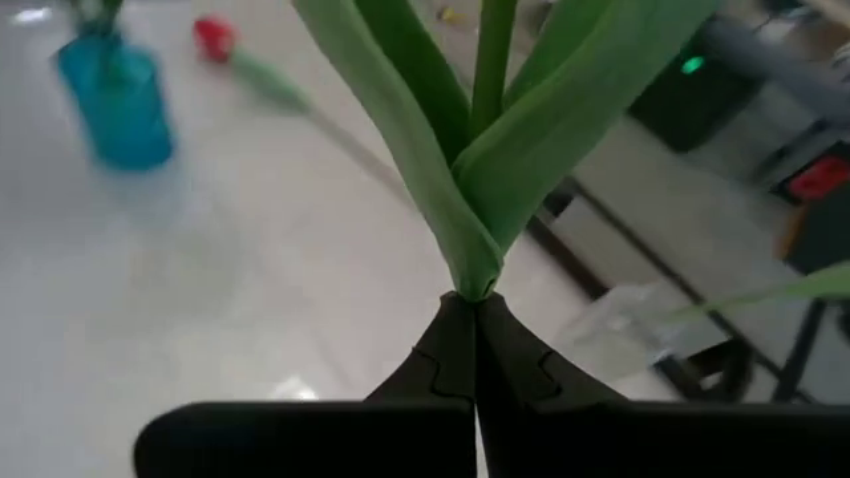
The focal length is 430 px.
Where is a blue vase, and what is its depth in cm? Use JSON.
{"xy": [108, 68], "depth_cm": 31.2}
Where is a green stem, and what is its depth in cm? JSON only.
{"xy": [485, 113], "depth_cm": 10.3}
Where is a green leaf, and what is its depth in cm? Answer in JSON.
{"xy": [514, 163], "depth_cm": 9.6}
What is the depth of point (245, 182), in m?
0.399
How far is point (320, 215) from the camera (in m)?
0.405
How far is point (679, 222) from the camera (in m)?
2.005
